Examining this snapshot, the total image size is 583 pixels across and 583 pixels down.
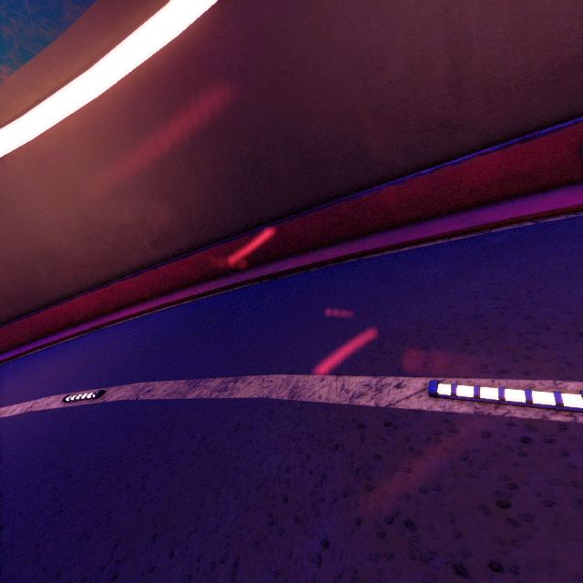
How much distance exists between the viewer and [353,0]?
7.21 metres

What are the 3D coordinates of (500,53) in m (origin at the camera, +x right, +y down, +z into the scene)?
(4.68, -5.33, 6.52)

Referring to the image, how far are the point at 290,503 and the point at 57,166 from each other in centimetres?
1528

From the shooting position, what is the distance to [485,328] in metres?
3.52

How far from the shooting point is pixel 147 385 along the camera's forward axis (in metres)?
5.55

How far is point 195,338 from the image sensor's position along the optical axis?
6.90 meters

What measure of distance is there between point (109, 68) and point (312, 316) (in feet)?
39.0

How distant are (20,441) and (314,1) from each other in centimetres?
1194

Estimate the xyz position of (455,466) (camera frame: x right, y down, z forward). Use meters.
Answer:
(1.27, 1.35, 2.25)

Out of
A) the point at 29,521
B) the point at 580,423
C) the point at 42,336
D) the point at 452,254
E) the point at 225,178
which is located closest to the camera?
the point at 580,423

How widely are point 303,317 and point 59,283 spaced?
565 inches

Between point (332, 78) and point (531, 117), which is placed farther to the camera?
point (332, 78)

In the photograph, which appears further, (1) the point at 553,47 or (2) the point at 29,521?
(1) the point at 553,47

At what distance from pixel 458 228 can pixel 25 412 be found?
10753 mm

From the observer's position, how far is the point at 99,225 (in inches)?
505

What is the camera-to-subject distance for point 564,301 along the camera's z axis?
3.44 metres

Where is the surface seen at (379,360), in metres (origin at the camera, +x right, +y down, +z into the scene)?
(1.12, 0.88, 3.72)

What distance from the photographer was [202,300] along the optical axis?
10.0 metres

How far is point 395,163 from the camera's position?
8453 mm

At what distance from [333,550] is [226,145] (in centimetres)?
1096

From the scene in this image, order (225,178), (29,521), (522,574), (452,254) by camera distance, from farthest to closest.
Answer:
(225,178) > (452,254) > (29,521) > (522,574)

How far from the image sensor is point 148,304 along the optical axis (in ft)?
40.0

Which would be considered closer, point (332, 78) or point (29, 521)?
point (29, 521)
